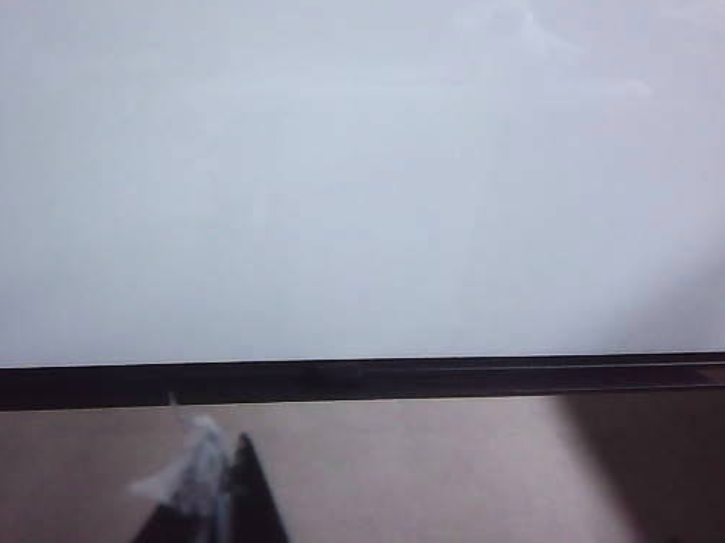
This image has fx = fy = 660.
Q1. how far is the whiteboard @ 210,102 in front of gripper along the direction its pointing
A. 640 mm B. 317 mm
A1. B

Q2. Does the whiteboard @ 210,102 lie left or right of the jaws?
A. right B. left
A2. B

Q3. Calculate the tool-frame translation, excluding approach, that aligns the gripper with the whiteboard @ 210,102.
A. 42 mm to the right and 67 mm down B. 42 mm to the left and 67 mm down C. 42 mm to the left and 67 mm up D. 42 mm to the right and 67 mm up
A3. B

